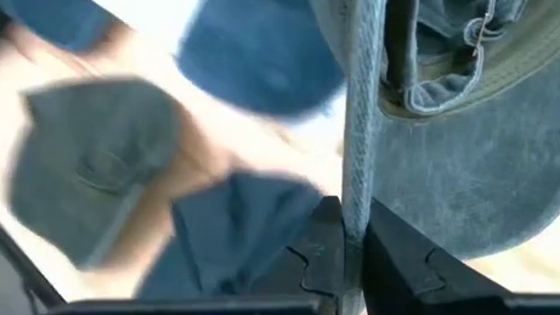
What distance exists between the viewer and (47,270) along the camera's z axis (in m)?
0.51

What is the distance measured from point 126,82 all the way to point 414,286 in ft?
1.72

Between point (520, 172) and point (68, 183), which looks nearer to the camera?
point (520, 172)

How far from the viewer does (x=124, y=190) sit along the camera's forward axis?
45.7 centimetres

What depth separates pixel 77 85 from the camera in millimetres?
511

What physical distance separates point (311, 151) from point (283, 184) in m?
0.05

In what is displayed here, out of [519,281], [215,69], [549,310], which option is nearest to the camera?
[549,310]

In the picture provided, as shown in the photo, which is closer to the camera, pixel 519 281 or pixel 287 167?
pixel 519 281

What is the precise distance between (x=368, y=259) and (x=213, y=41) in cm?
23.8

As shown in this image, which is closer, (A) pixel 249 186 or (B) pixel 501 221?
(B) pixel 501 221

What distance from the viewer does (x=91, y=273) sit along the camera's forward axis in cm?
48.8

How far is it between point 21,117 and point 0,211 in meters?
0.13

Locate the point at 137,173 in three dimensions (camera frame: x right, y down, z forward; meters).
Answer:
(-0.159, 0.017, 0.459)

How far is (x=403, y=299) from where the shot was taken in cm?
6.1

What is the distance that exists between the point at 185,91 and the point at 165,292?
0.777ft

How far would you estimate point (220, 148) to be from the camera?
0.47 metres

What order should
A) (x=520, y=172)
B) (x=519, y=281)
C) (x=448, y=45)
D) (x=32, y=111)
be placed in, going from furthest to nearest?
1. (x=32, y=111)
2. (x=519, y=281)
3. (x=520, y=172)
4. (x=448, y=45)

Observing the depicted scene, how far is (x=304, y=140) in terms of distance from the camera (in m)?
0.44

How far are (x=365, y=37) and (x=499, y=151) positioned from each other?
11.4 centimetres

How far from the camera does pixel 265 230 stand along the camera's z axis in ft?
1.32

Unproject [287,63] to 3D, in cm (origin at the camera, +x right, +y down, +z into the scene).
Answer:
(0.6, -6.5, 27.3)

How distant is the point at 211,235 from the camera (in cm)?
40.7

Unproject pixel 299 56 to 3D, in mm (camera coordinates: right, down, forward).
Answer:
(14, -71, 272)
